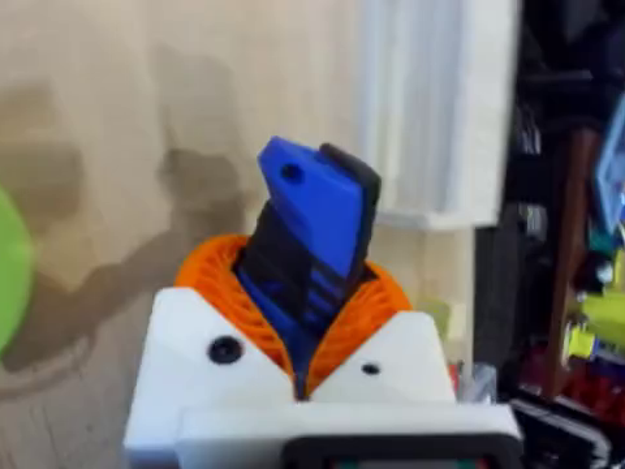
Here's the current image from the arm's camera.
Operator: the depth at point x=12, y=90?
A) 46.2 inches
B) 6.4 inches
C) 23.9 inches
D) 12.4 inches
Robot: B
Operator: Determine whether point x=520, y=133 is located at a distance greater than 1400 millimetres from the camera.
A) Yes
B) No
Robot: A
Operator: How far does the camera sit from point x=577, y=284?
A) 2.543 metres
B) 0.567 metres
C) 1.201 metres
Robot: C
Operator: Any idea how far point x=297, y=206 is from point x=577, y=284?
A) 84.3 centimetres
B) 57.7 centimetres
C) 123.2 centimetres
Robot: C
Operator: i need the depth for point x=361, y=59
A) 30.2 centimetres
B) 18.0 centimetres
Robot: A
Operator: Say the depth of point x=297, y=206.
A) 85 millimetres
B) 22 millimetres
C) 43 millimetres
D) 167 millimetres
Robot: D
